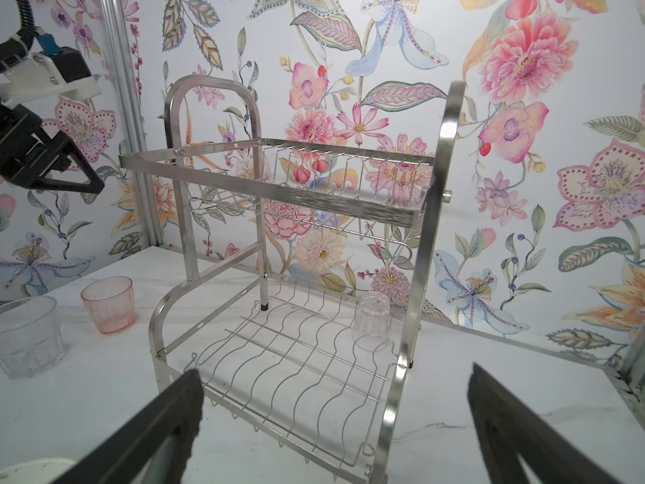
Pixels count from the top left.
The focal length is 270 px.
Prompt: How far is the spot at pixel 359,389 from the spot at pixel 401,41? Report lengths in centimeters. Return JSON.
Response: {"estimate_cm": 57.4}

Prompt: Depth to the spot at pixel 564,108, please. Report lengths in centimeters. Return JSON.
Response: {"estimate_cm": 42.2}

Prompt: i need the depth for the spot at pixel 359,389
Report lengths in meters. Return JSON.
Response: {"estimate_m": 0.441}

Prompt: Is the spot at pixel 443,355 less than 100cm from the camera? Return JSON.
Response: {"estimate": true}

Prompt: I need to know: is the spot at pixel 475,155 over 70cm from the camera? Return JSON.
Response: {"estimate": false}

